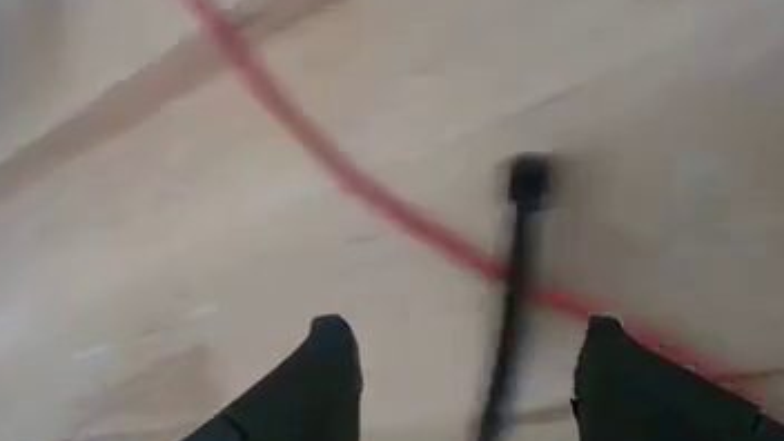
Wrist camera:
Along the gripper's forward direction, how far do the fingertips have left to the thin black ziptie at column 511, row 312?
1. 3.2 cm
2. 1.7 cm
2.
